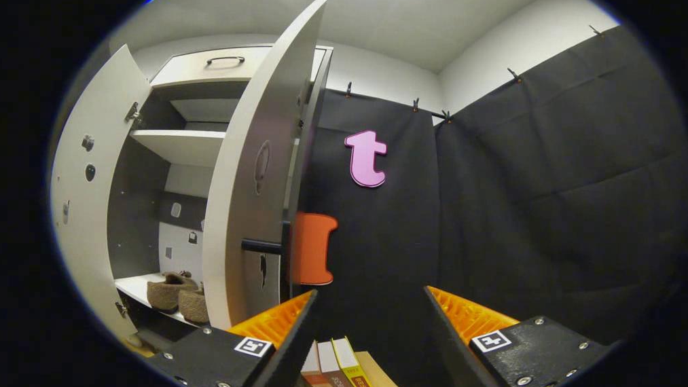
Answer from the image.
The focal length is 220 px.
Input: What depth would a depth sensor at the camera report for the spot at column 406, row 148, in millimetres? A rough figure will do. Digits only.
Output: 932
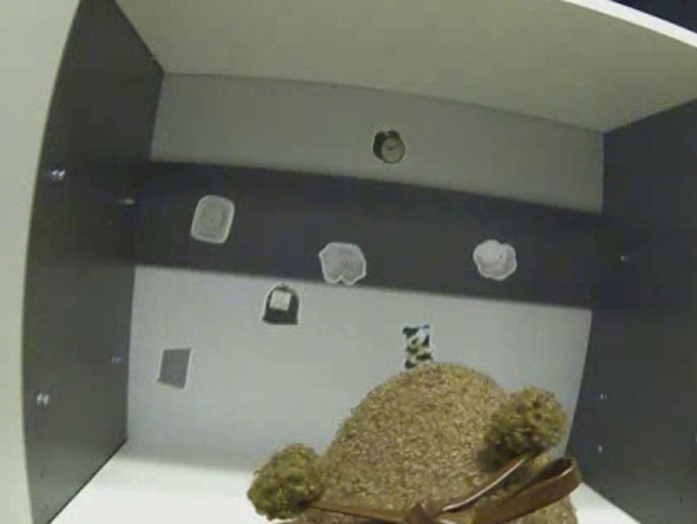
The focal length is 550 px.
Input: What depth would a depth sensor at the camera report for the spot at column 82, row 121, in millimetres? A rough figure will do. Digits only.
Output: 335
